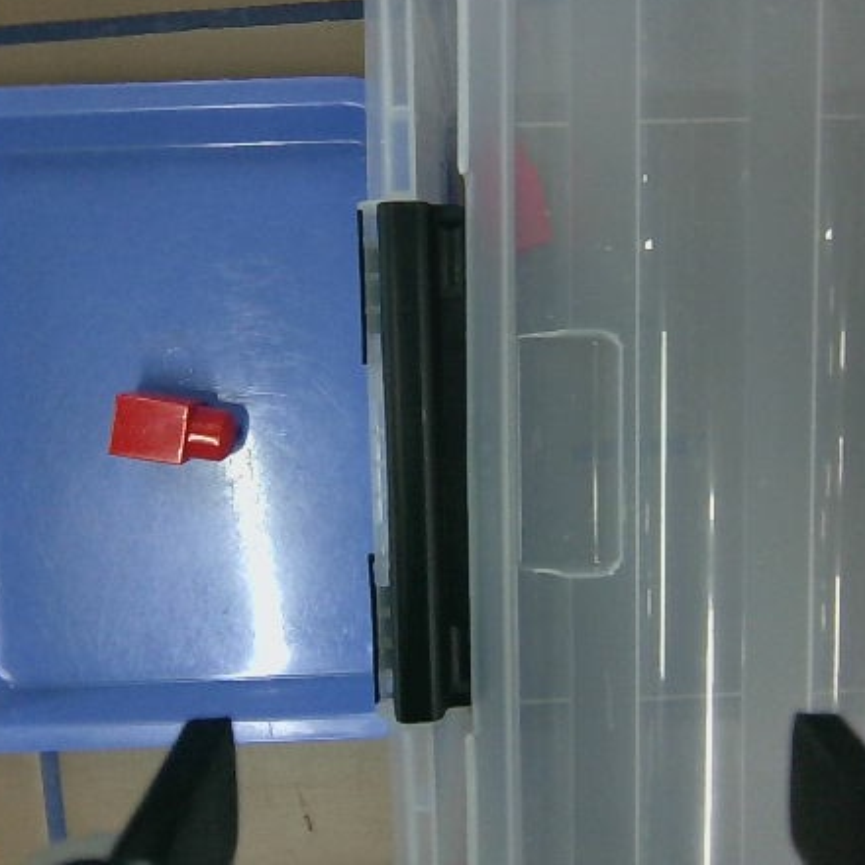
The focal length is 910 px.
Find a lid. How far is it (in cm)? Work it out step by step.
Pixel: (97, 242)
Edge pixels: (121, 87), (144, 742)
Apparent size = √((144 - 121)² + (742 - 87)²) = 655 px
True size ≈ 33.1 cm
Distance from the camera = focal length × true size / apparent size = 910 × 33.1 / 655 = 46.0 cm
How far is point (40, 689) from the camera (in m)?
0.485
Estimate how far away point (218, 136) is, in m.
0.464
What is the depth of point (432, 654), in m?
0.313
